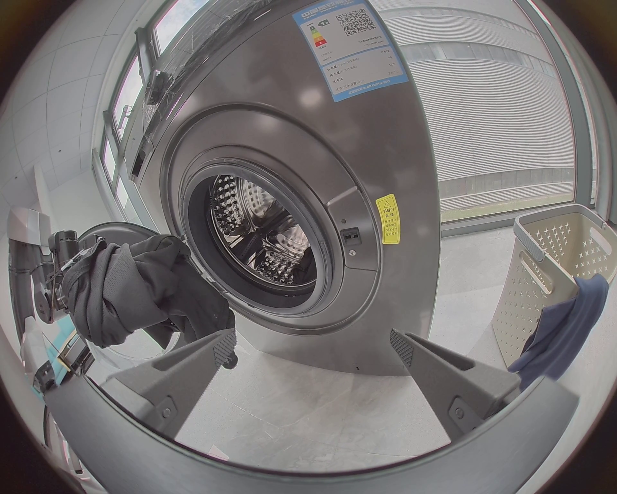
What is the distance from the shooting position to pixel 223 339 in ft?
0.257

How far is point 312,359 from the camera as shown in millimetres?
443

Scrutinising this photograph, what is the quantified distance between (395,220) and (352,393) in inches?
19.71

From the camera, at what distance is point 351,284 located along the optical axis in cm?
22.9

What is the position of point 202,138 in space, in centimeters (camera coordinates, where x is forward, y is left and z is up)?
(18.3, 14.7, 15.0)

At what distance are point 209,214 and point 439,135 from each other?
101.5cm

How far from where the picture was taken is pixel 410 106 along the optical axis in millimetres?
97

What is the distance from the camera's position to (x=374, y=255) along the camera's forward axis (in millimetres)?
189

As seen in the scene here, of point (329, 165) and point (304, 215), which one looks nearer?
point (329, 165)

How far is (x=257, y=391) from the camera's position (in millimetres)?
456

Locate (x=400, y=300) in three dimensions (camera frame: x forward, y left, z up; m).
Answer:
(0.210, -0.128, -0.076)

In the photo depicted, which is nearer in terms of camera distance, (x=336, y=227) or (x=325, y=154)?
(x=325, y=154)

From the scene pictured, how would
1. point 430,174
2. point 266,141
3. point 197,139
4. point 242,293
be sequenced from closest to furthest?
point 430,174 < point 266,141 < point 197,139 < point 242,293

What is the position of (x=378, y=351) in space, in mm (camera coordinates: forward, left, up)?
(304, -149, -225)

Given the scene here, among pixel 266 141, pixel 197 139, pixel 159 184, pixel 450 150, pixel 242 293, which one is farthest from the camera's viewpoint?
pixel 450 150

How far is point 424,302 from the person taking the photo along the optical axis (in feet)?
0.648

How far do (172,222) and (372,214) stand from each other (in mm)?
422

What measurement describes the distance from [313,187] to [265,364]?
66.4 centimetres

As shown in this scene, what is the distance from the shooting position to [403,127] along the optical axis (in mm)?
109

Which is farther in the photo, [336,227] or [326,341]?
[326,341]

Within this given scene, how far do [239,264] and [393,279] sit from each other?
37.6cm

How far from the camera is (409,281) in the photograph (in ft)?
0.617

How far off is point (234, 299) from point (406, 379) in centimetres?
53.1
